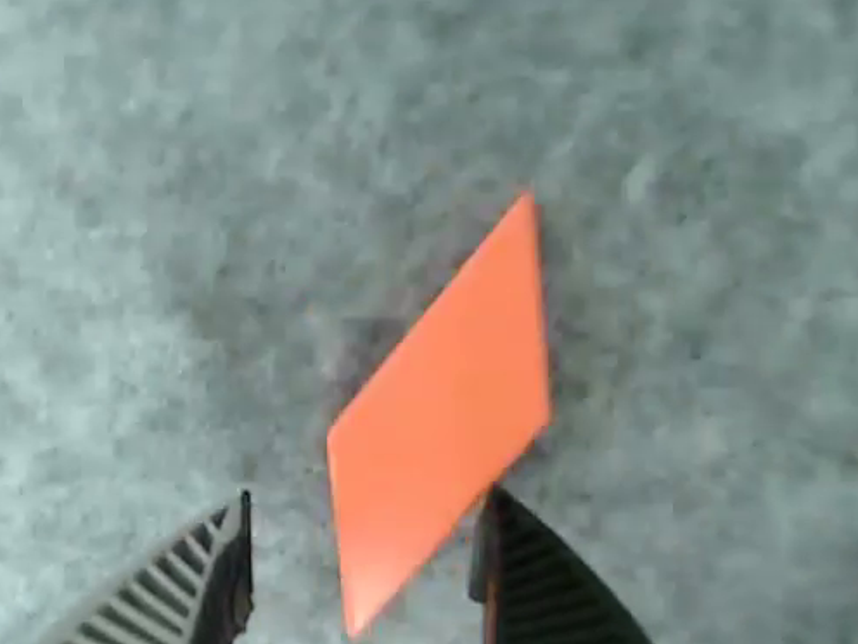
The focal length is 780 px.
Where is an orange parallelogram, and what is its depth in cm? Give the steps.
Position in the image: (384, 449)
Edges: (381, 367), (505, 470)
Apparent size = √((505 - 381)² + (470 - 367)²) = 161 px
True size ≈ 2.6 cm
Distance = focal length × true size / apparent size = 780 × 2.6 / 161 = 12.6 cm
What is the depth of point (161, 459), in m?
0.137
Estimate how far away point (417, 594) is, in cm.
14.0
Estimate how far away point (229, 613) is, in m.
0.109
